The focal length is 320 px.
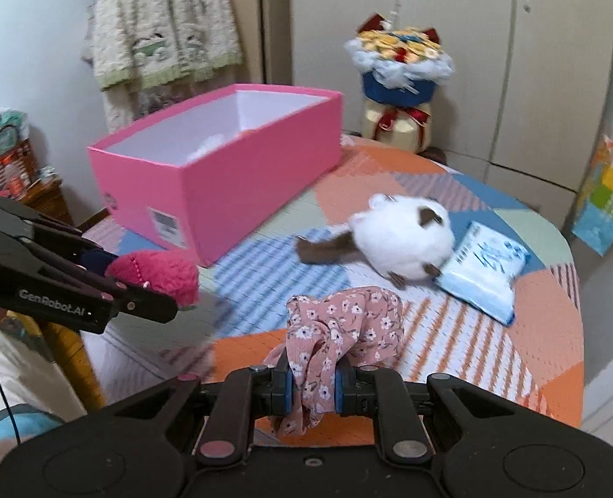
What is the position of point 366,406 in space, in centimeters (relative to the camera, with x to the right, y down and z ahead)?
(1.8, 4.6, 8.6)

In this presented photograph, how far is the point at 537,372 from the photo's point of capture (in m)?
0.205

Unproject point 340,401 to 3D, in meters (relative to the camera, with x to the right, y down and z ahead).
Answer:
(0.010, 0.046, 0.091)

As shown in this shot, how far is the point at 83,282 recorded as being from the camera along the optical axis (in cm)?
13.5

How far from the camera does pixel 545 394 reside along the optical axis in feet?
0.621

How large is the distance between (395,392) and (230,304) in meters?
0.213

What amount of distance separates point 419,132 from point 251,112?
49.1 centimetres

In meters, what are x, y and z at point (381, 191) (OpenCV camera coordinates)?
(0.097, -0.077, 0.418)

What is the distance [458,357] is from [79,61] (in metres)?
1.771

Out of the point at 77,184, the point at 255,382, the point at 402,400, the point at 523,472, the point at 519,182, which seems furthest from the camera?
the point at 77,184

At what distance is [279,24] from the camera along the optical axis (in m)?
1.087

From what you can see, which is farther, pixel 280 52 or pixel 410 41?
pixel 280 52

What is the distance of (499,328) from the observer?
0.798 ft

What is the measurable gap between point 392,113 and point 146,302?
0.799 meters

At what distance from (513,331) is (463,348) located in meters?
0.061

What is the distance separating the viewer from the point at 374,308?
0.464 feet

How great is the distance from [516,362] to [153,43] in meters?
1.197

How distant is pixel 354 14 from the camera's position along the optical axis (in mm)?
825

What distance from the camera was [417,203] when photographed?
270 mm

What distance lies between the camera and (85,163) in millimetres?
1336

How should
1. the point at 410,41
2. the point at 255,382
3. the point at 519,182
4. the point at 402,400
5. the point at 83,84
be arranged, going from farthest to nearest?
the point at 83,84 > the point at 519,182 > the point at 410,41 > the point at 255,382 > the point at 402,400

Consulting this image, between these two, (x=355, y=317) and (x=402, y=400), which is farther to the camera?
(x=355, y=317)

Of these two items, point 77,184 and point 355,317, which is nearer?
point 355,317
